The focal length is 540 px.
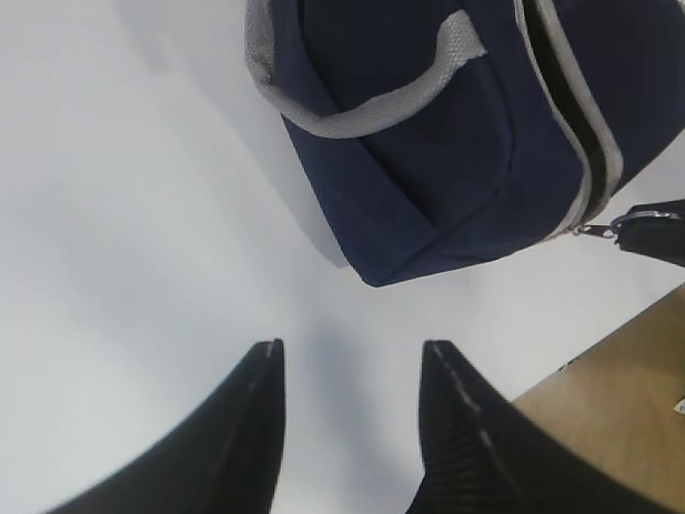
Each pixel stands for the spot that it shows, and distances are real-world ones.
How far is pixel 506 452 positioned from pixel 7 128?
415mm

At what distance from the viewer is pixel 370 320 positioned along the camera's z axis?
1.391 ft

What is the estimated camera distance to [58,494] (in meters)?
0.364

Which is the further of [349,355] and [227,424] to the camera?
[349,355]

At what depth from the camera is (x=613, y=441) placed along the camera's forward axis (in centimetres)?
46.9

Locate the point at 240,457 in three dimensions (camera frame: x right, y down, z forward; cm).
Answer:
(-1.4, 2.8, 7.7)

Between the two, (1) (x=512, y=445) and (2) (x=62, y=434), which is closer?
(1) (x=512, y=445)

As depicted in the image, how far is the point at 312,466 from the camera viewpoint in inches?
15.84

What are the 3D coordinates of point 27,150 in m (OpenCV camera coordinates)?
(-0.220, -0.075, 0.383)

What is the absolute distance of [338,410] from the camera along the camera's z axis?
1.348 feet

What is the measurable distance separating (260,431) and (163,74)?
38.0cm

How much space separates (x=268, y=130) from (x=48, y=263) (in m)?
0.182

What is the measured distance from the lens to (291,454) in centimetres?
40.0

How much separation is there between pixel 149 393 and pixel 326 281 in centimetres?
14.7

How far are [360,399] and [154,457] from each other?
0.352 m

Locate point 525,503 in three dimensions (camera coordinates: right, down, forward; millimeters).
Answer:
(21, 28, 64)

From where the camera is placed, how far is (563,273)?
1.537 feet

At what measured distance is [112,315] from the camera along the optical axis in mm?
384

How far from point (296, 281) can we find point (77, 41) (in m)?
0.238

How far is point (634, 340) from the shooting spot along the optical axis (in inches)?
19.06
